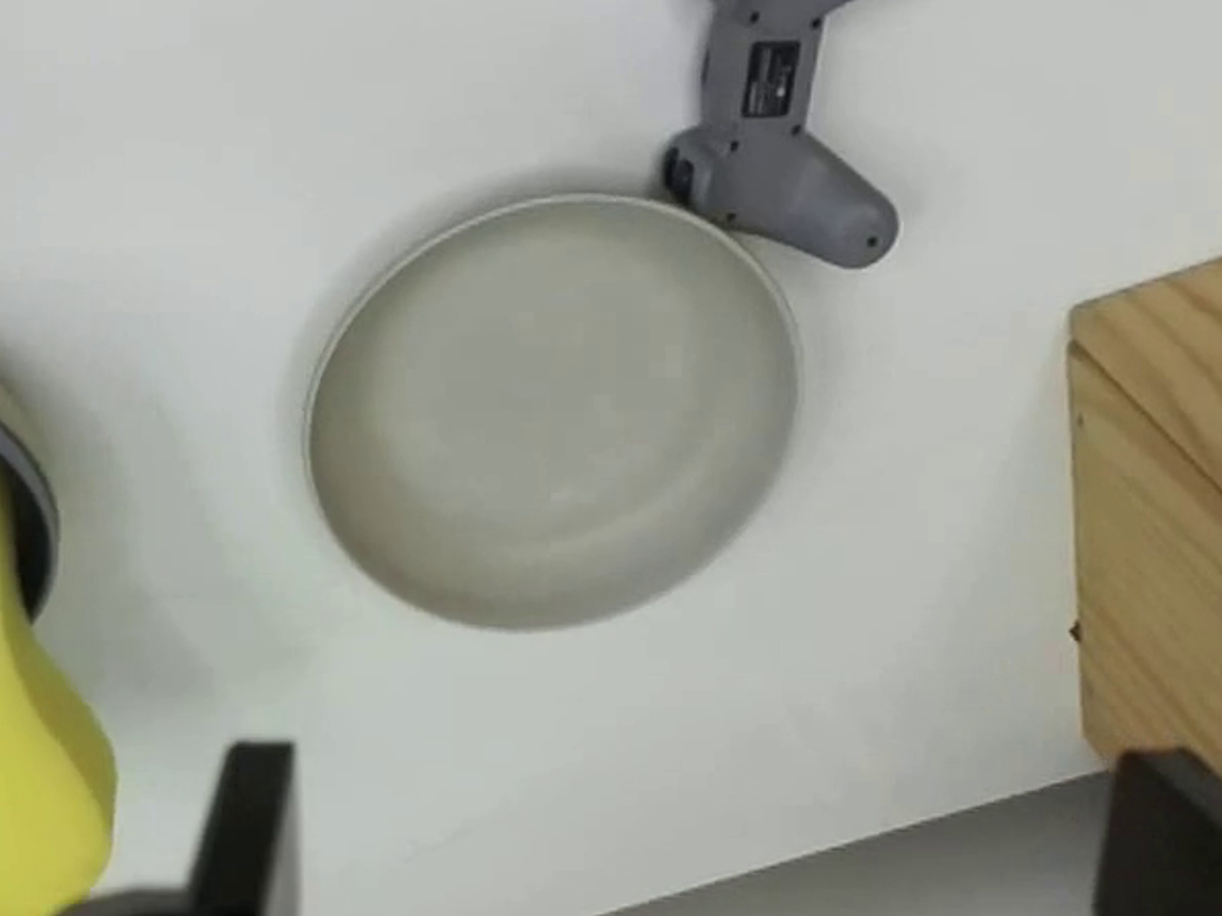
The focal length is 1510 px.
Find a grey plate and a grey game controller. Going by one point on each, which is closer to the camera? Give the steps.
Grey plate: at (551, 401), depth ≈ 71.1 cm
Grey game controller: at (771, 179), depth ≈ 62.6 cm
Compare the depths: 62.6 < 71.1
Answer: grey game controller
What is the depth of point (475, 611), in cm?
73.8
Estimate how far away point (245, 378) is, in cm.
68.8
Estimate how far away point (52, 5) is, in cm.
57.2
